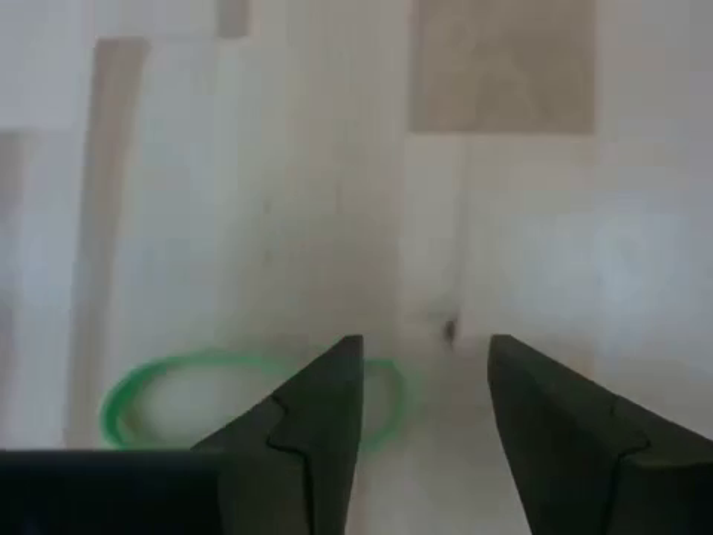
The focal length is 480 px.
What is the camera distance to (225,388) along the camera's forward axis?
125mm

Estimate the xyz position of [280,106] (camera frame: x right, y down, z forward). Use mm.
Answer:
(-20, -42, 128)

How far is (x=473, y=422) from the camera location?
11.5 centimetres

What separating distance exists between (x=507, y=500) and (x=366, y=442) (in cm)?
3.6

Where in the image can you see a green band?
[254, 401]

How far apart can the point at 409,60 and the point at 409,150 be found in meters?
0.024

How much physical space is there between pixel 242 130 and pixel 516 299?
0.271ft

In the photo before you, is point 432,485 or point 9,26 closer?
point 432,485

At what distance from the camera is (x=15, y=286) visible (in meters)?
0.136

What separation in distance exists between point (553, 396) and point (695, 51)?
0.097 m

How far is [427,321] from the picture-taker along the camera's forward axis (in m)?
0.118

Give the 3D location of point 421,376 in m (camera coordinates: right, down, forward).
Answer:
(0.016, 0.027, 0.117)

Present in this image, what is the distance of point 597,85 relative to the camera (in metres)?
0.116

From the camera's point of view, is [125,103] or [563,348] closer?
[563,348]

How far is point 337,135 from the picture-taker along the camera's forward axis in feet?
0.410

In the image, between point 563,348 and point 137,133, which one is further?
point 137,133

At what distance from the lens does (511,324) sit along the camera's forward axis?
0.377 feet

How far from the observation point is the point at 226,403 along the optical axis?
124mm
